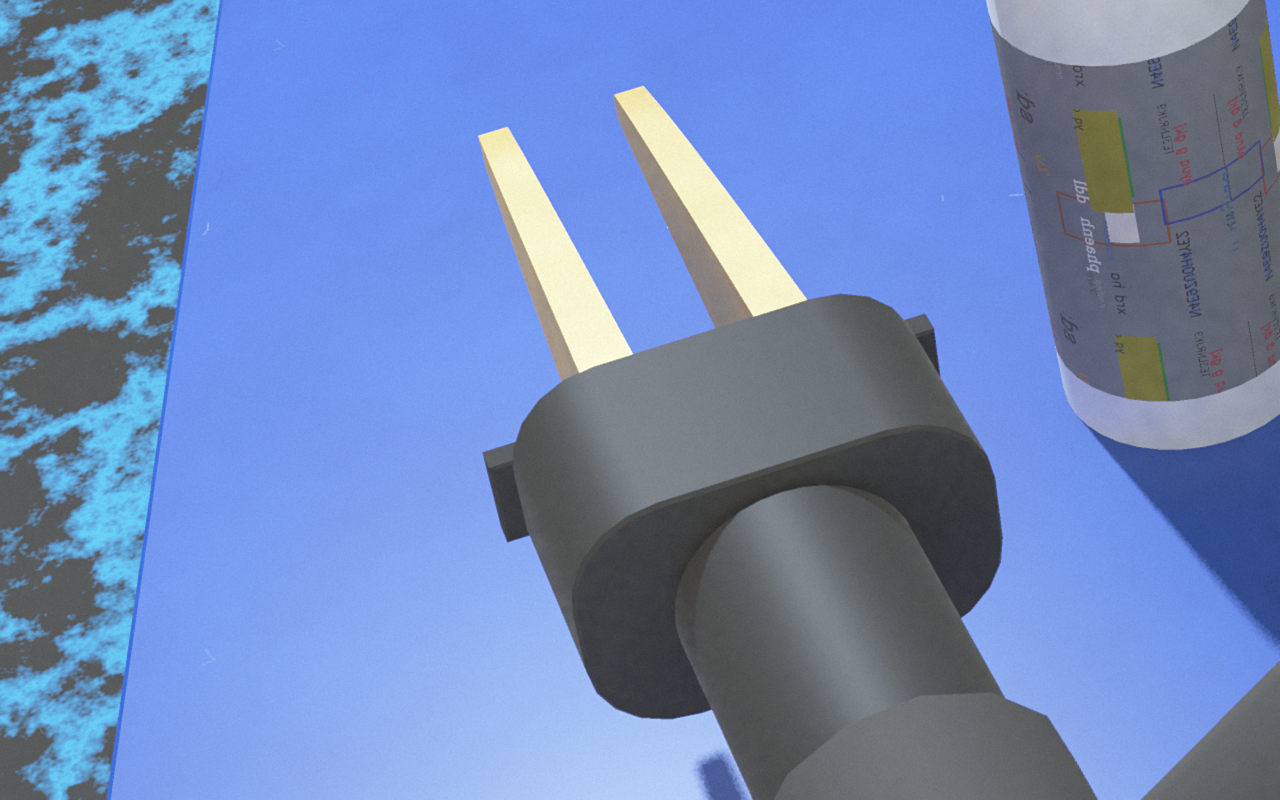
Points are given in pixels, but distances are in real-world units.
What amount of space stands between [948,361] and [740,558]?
9.91 inches

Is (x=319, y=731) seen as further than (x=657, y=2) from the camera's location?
No

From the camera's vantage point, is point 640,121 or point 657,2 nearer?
point 640,121

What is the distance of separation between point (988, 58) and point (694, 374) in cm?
32.6

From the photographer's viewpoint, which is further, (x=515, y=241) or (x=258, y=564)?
(x=258, y=564)

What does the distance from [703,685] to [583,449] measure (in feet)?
0.162

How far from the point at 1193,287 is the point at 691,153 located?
128mm

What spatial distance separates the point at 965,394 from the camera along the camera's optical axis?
0.822m

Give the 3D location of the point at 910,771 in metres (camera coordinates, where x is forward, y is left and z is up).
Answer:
(0.535, -0.042, -0.058)

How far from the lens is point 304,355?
89.5 cm

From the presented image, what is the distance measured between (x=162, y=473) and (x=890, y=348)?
0.987 ft

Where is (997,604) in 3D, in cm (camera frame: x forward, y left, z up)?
(76.6, -8.0, -4.6)

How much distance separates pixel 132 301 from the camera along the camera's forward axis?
7.078 ft

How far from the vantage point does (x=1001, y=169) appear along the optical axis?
0.886m

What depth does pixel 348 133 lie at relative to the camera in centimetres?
96.8

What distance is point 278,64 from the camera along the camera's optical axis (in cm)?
100.4

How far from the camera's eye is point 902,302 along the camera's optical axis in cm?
85.4

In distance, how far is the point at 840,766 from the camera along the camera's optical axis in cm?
54.2

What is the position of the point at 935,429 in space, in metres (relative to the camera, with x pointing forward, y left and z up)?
(0.604, -0.052, -0.005)

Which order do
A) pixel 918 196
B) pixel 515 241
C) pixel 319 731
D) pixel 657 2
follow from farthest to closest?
1. pixel 657 2
2. pixel 918 196
3. pixel 319 731
4. pixel 515 241

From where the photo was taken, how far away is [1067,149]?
2.433 ft

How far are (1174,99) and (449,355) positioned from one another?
0.756 ft

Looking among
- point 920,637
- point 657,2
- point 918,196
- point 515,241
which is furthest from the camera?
point 657,2
